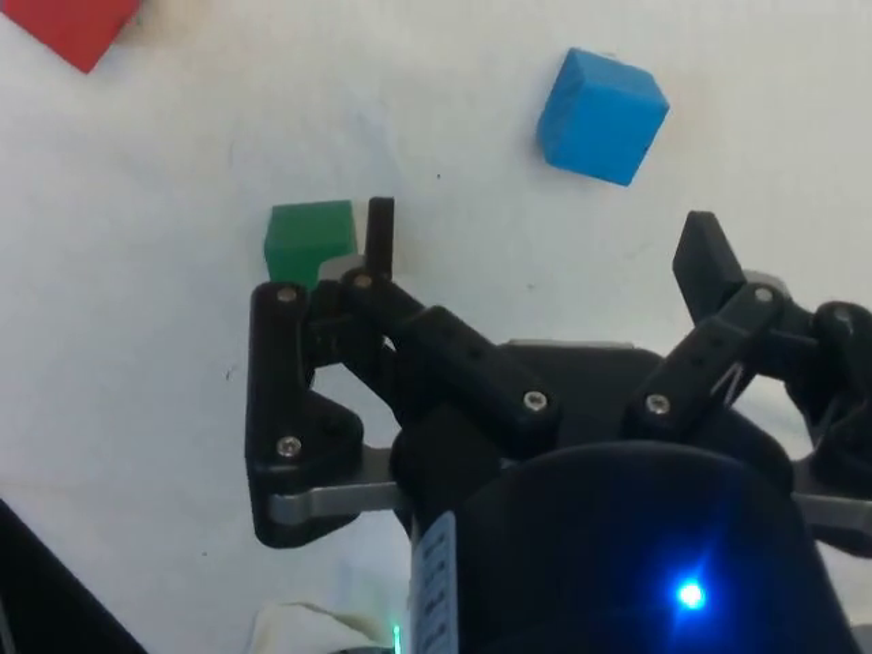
**Ignore everything else; how wide is the blue cube seen at (606, 108)?**
about 6.4 cm

**What is the distance between the camera and the green cube seen at (307, 235)?**
about 48.7 cm

